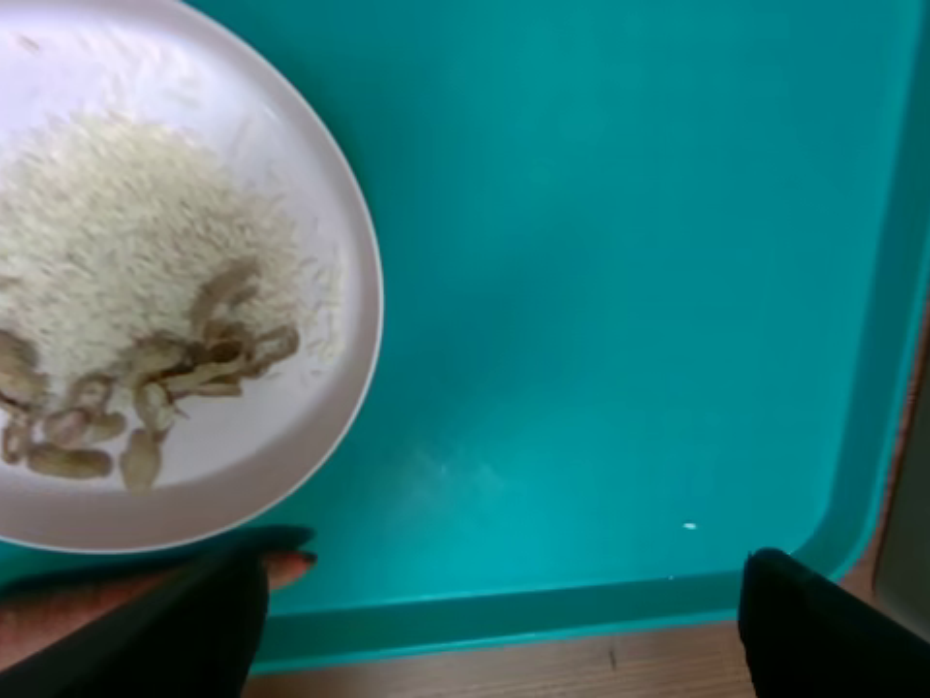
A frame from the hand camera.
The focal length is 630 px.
Q1. Approach-axis distance from fingertips to the white plate at (136, 51), please. Measure in centimetres.
A1. 14.3 cm

Q2. Where is the carrot at (20, 627) left-right relative to the gripper fingers, and how far? Measure in centimetres.
A2. Left 17.4 cm

Q3. Determine if the end effector, advanced 10 cm along its pointing direction, would still be short of the carrot at (20, 627). Answer yes or no.
A3. No

Q4. to point at the white plate at (136, 51) how must the gripper move in left right and up down
Measure in centimetres.
A4. Left 11.4 cm and up 7.1 cm

